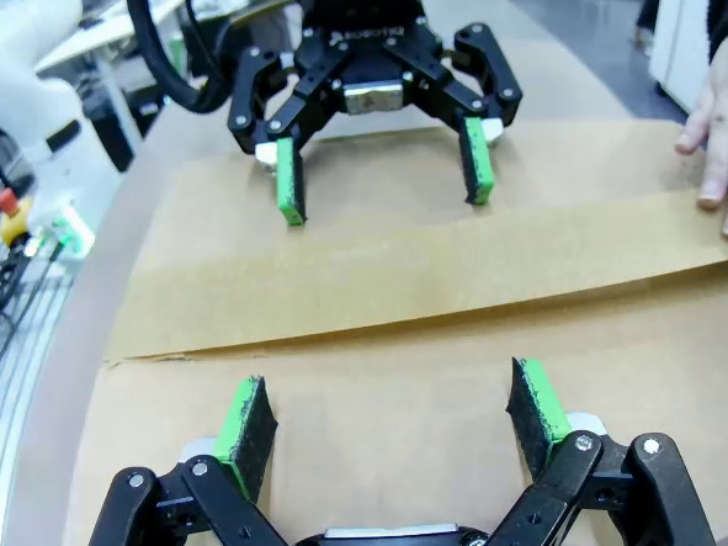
i need the depth for the spot at pixel x=88, y=309
Give it in millimeters.
Approximately 341 mm.
Please report the distance between the lens and the spot at pixel x=117, y=422. Give it in millimeters.
Approximately 150 mm.
Quick one: depth of the spot at pixel x=266, y=501 in millimeters?
Approximately 126 mm.
